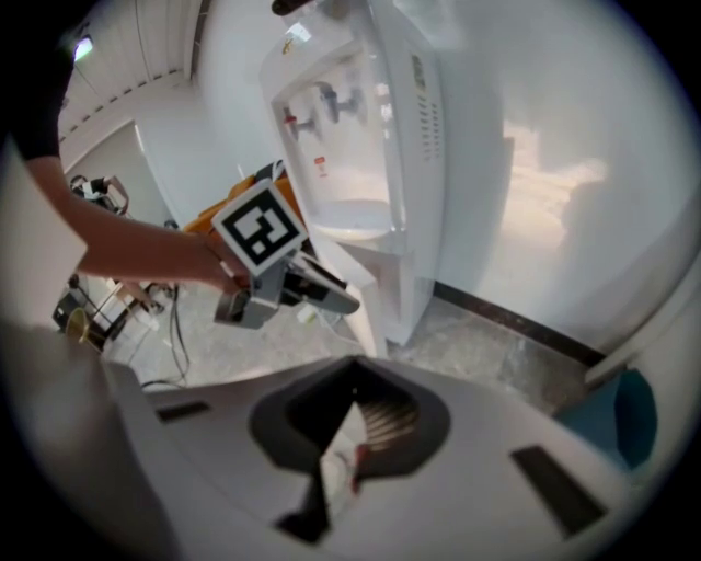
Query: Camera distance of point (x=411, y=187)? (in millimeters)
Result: about 239 millimeters
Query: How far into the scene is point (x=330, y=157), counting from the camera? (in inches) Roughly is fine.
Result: about 11 inches
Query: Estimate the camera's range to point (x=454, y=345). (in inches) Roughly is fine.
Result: about 20 inches
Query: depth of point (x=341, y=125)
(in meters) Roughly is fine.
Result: about 0.23 meters
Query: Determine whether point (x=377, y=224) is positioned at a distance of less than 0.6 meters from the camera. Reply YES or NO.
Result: YES
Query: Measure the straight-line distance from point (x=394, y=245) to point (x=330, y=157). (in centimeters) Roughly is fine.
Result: about 22 centimeters
